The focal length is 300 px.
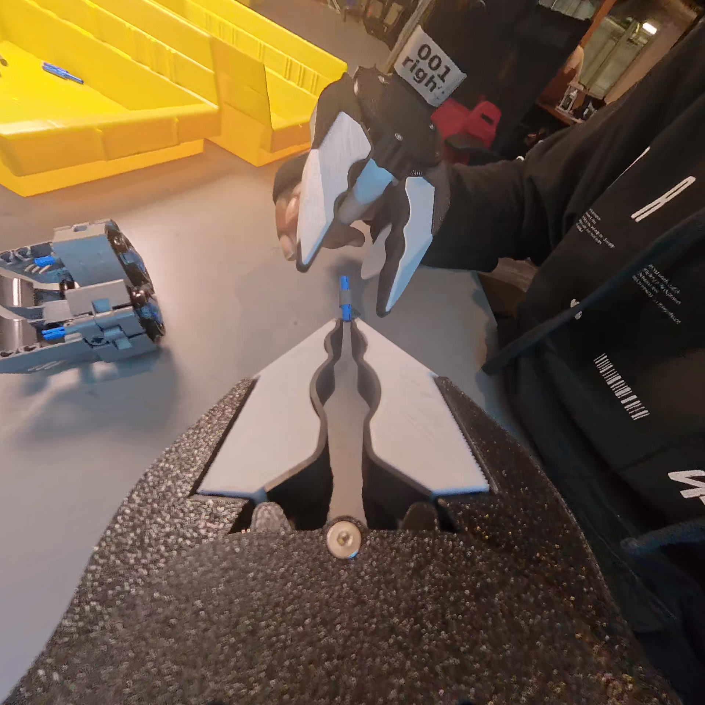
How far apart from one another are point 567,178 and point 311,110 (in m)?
0.383

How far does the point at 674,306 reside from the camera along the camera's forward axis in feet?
0.587

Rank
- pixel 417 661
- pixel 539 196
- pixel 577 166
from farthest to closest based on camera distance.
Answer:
1. pixel 539 196
2. pixel 577 166
3. pixel 417 661

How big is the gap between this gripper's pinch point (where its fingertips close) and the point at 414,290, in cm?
19.0

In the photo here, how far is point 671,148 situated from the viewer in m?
0.204

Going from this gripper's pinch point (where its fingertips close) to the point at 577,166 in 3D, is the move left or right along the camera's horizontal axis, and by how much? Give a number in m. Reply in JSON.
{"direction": "right", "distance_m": 0.219}

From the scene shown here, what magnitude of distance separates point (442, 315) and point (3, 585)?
0.328 m

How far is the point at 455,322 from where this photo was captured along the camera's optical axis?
1.029ft

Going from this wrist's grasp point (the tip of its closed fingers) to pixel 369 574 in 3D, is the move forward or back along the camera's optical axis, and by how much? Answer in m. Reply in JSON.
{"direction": "back", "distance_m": 0.105}

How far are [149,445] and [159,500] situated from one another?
11.6 centimetres

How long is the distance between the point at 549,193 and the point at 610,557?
0.325 m

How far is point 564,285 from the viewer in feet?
0.834

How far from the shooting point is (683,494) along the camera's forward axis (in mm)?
158

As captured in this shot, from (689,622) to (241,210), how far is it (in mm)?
442

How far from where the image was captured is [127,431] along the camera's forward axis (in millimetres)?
155

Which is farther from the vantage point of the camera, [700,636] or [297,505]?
[700,636]

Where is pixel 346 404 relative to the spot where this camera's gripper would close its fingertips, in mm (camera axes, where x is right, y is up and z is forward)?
(-4, -51, 56)

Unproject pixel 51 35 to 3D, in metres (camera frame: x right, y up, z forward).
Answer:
(-0.329, 0.348, 0.324)

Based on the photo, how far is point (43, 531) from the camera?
12.4 centimetres

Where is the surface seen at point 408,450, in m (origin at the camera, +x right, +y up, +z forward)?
(0.014, -0.024, 0.073)

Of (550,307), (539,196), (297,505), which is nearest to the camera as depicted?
(297,505)

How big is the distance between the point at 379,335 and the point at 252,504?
7.6 cm

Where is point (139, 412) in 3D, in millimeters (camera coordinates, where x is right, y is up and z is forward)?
(-117, -33, 163)

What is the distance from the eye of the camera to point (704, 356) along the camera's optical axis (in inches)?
6.42

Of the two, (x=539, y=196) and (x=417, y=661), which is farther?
(x=539, y=196)

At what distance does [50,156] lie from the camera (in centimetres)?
20.6

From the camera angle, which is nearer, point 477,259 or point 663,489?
point 663,489
